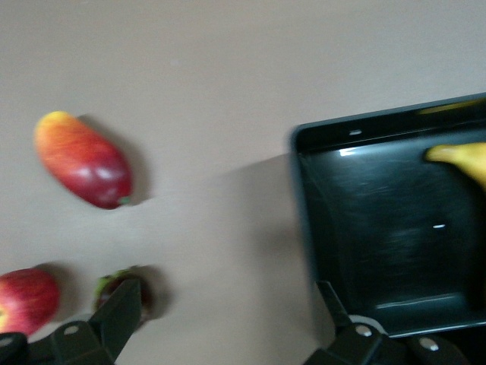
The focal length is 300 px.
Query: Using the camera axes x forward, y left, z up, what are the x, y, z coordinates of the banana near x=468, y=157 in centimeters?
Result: (29.4, -22.4, 2.8)
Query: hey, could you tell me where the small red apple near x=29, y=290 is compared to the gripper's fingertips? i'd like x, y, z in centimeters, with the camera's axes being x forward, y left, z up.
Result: (12.9, 20.7, -4.3)
